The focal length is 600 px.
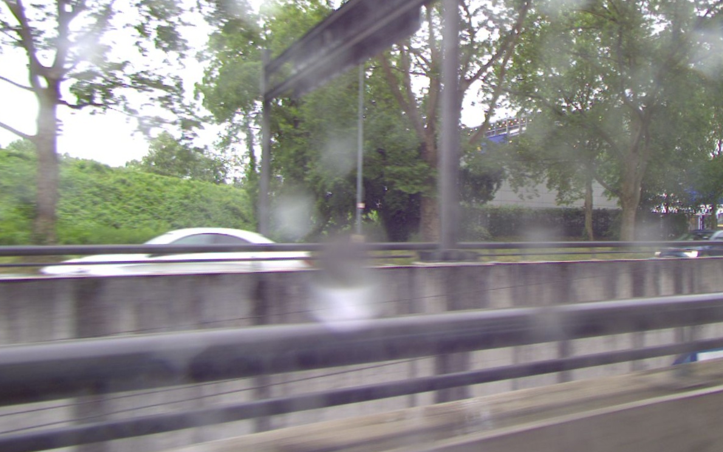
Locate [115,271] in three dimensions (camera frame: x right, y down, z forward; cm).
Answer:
(-401, 71, 1032)

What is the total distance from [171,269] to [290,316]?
1.96 m

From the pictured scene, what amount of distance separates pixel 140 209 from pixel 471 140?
2388 cm

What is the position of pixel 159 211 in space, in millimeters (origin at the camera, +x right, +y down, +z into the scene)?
(-15058, -1114, 46887)

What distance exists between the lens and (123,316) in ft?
29.3

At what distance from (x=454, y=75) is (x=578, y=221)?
47051mm

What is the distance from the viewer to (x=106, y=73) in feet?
76.6

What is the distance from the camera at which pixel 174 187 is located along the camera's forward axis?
56.1 metres

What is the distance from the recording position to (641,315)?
1351 cm

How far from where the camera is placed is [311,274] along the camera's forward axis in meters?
10.0

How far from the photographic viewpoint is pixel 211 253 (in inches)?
432

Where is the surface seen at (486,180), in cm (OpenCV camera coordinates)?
(907, -314, 4236)

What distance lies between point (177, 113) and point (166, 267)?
15.8m

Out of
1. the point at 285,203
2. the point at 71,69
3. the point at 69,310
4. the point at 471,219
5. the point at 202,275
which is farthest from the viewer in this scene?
the point at 471,219

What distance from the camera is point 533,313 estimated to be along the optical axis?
12.1 meters

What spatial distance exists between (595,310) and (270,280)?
734cm

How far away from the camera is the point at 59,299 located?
8.61 m

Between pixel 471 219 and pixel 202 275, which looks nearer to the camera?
pixel 202 275

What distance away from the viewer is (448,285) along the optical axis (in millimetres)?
10805

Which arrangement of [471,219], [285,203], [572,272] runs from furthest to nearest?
[471,219]
[285,203]
[572,272]

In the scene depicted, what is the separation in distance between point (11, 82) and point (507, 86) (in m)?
27.9

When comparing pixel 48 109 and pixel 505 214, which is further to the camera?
pixel 505 214
